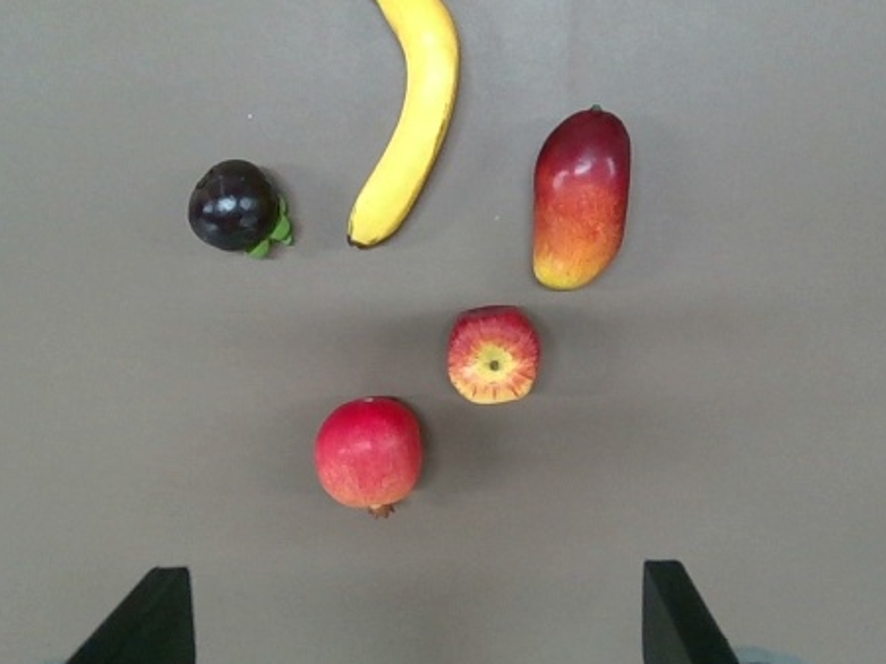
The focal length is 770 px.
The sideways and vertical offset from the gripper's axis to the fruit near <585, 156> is 8.3 centimetres right and 12.0 centimetres up.
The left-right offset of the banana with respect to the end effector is 2.4 centimetres left.
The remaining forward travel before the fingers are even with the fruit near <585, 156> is 33.2 centimetres.
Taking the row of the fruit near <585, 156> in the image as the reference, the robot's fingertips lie below it.
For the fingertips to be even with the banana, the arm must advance 35.1 centimetres.
